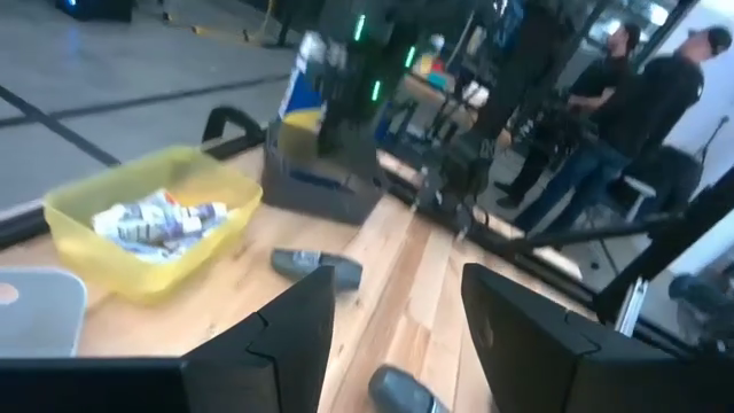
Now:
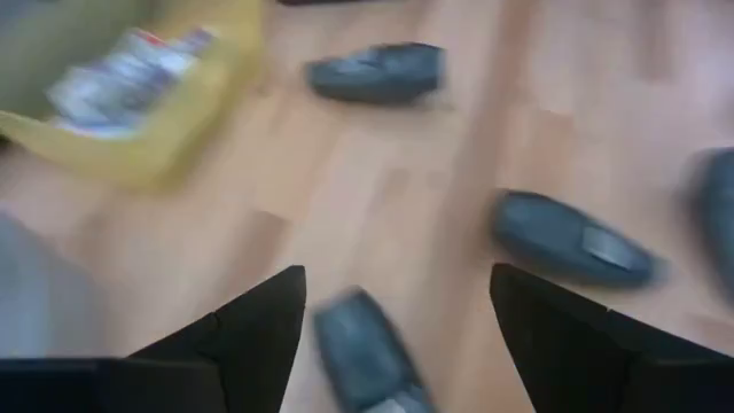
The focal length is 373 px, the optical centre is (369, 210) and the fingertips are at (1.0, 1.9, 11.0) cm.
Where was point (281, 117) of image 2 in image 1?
[244, 279]
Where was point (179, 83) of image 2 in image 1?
[189, 237]
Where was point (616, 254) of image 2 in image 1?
out of view
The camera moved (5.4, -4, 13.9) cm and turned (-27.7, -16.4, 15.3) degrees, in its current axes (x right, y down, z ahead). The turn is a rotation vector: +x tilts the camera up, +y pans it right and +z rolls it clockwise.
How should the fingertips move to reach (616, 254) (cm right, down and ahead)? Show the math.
Same point in image 1: out of view, so can't triangulate
Estimated depth ≈ 22.1 cm
Right of the camera ≈ 14.8 cm
Down from the camera ≈ 2.6 cm
Offset = (right, down, depth) - fingertips = (14.8, 2.6, 22.1) - (1.0, 1.9, 11.0) = (13.8, 0.7, 11.1) cm
Between the fingers? no
